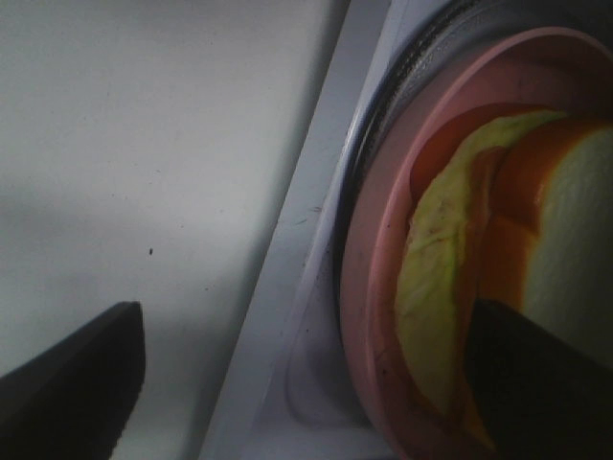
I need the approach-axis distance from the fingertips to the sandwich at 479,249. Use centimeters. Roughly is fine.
8 cm
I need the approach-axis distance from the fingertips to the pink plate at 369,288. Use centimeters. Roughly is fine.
4 cm
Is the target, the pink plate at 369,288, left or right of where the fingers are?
right
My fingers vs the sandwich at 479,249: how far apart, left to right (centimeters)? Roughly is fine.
right 7 cm
